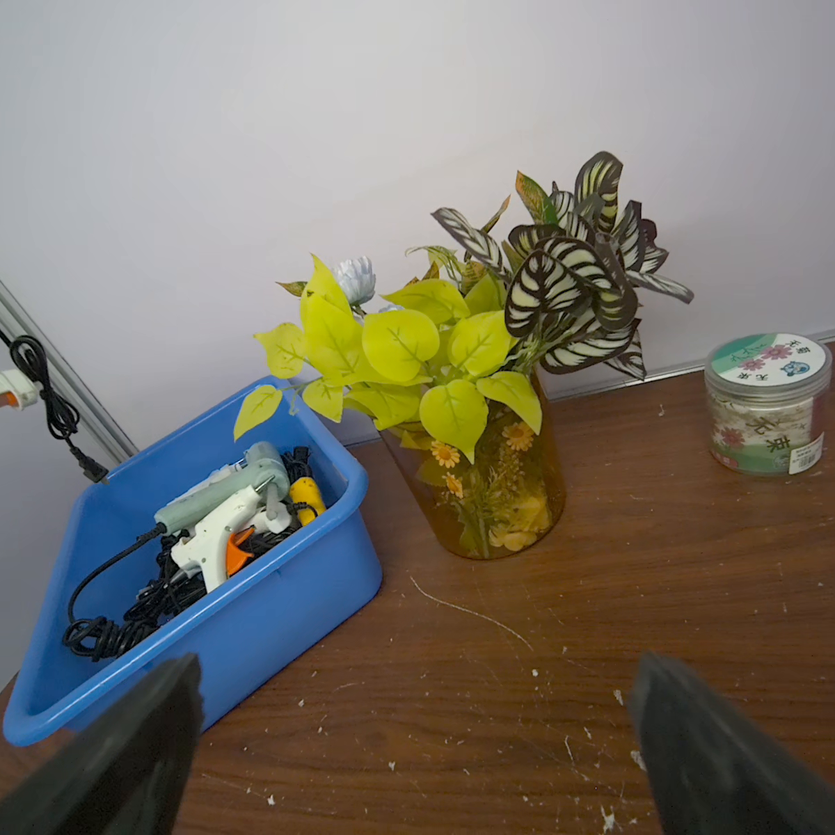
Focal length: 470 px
tool tip to the blue storage box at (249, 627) along axis - 21.7 cm
L/R of the small labelled jar w.r.t. gripper - Right
the blue storage box horizontal offset from tool tip - Left by 13.4 cm
tool tip to the small labelled jar along axis - 29.1 cm
